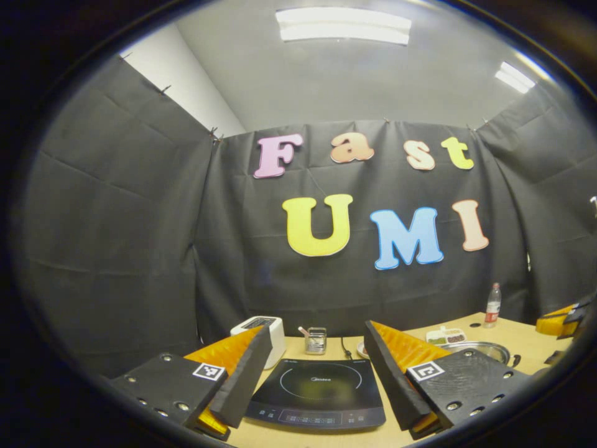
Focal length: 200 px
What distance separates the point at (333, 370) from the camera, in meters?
0.429 meters
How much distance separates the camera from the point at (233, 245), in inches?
40.3 inches
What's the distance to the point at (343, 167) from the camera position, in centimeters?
107.5 centimeters
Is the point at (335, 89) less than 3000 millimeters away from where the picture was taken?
yes
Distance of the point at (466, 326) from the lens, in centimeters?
55.2 centimeters
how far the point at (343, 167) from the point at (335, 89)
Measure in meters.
1.590 meters
